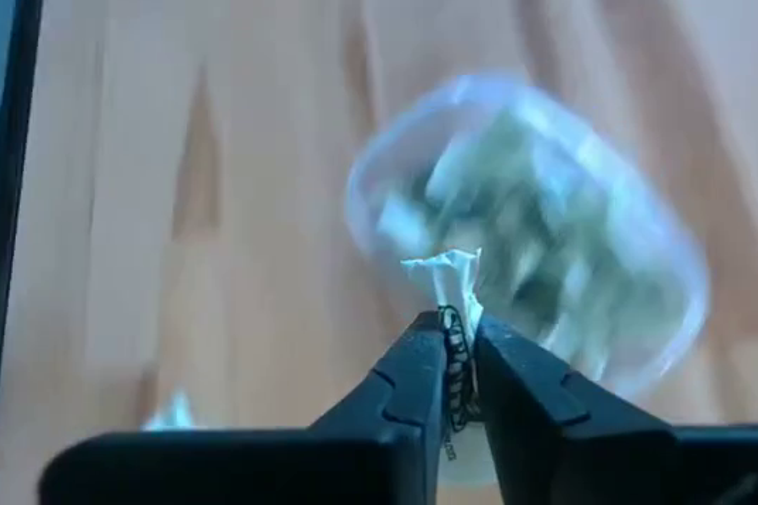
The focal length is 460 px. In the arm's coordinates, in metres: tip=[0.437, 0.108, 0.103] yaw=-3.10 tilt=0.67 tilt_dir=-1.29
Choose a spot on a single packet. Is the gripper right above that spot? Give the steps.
Single packet: at (449, 279)
Spot straight below the gripper: (484, 356)
Gap right in the picture ≈ -0.002 m
Gap up in the picture ≈ 0.009 m
Picture right, in the arm's axes = (cos(yaw), sin(yaw)) = (cos(-3.10), sin(-3.10)) = (-0.999, -0.042)
Picture up, in the arm's axes = (-sin(yaw), cos(yaw)) = (0.042, -0.999)
Move = gap right × picture right + gap up × picture up = -0.002 × (-0.999, -0.042) + 0.009 × (0.042, -0.999) = (0.002, -0.009) m
Goal = tip + move = (0.437, 0.108) + (0.002, -0.009) = (0.439, 0.099) m
Distance to move = √(0.002² + (-0.009)²) = 0.009 m
Lined up (within 0.02 m)? 0.009 < 0.02, so yes
